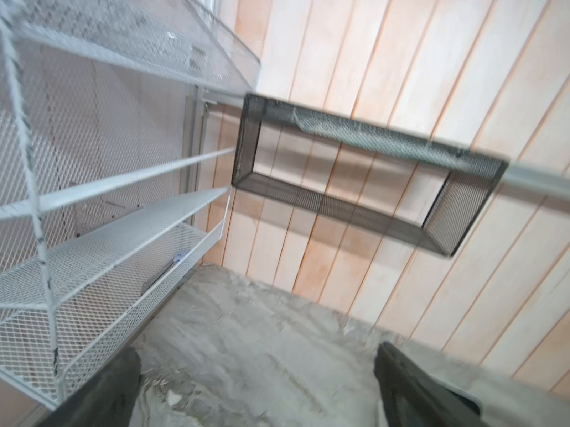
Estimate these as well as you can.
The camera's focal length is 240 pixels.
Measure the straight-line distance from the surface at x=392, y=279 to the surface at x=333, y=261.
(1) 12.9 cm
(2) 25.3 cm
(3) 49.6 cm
(1) 12.9 cm
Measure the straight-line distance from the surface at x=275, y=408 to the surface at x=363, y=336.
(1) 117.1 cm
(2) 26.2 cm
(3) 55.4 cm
(2) 26.2 cm
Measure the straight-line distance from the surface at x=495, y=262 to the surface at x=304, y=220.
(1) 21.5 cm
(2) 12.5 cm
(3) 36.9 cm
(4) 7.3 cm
(3) 36.9 cm
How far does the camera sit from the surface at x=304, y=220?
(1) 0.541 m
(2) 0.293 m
(1) 0.541 m
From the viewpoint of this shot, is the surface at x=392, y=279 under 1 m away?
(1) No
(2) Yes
(2) Yes
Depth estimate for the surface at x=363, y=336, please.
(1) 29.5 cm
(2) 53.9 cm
(2) 53.9 cm
